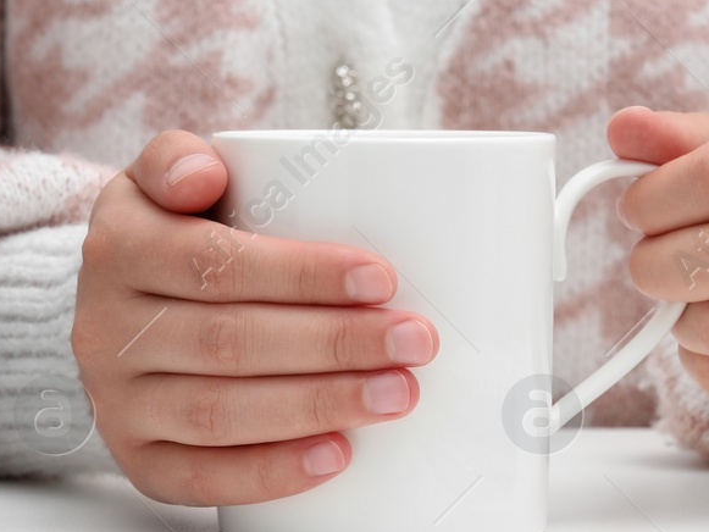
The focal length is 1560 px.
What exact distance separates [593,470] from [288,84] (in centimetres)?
29

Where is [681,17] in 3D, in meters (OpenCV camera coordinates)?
(0.17, -0.13, 0.83)

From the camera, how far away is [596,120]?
837 mm

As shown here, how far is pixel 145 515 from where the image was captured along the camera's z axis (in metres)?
0.57

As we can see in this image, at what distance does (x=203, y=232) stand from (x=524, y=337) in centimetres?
11

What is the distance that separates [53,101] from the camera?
0.85m

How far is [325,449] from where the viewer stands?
0.49 m

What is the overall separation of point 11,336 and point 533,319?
23 cm

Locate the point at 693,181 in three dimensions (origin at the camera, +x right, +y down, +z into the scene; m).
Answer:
(0.11, -0.03, 0.52)

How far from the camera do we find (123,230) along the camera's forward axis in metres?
0.54

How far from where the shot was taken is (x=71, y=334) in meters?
0.59

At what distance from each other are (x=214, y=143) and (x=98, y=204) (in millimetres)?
63

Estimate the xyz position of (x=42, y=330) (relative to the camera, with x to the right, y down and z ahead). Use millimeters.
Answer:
(-125, 25, 620)

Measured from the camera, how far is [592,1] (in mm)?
823

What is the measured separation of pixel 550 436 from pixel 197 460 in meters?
0.12

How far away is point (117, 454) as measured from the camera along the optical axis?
567 mm

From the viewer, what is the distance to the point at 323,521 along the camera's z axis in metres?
0.50

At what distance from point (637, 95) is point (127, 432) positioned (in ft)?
1.31
